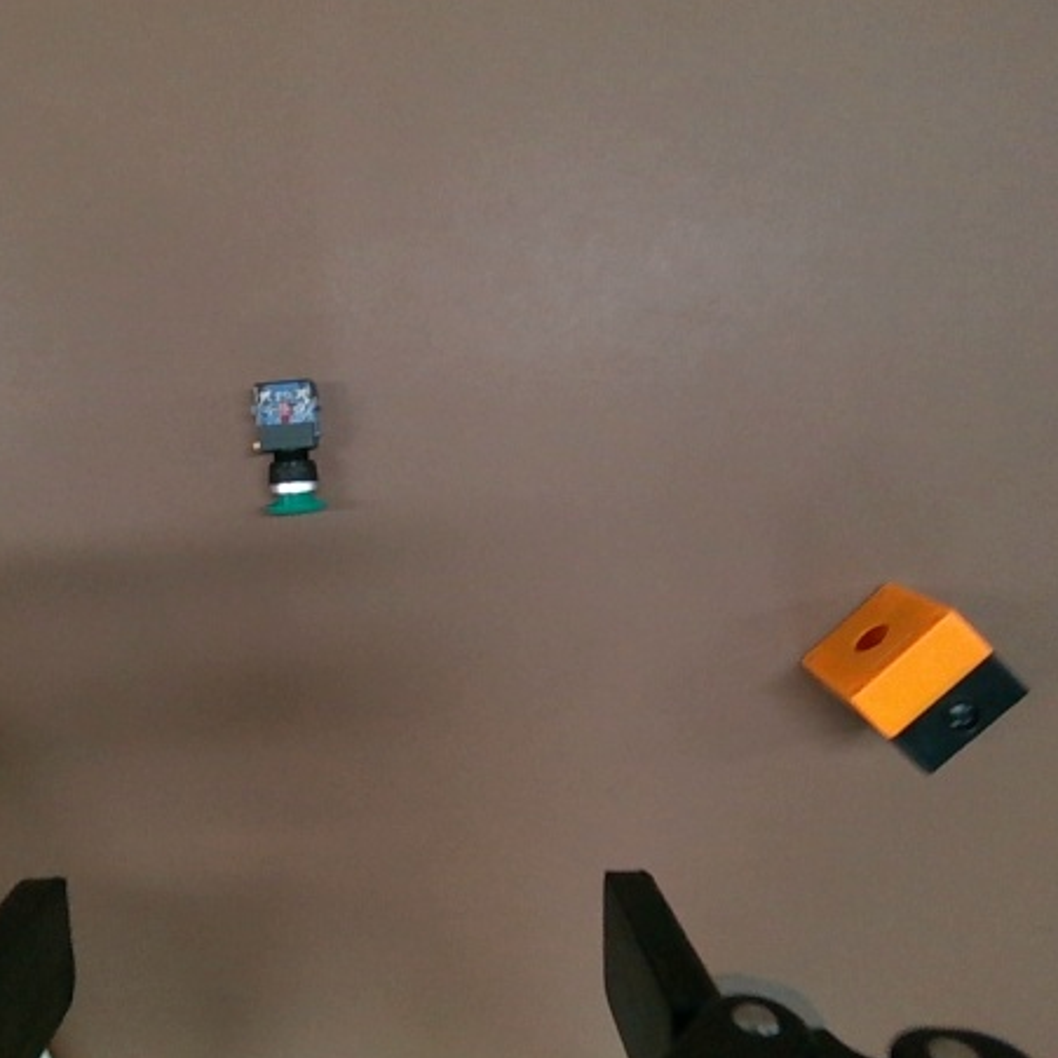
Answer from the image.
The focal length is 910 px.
Operator: How about the orange box located at (906, 674), does it exceed 0.16 meters across? Reply YES or NO.
Robot: NO
Operator: the depth at the green-capped button located at (289, 442)?
Robot: 0.54 meters
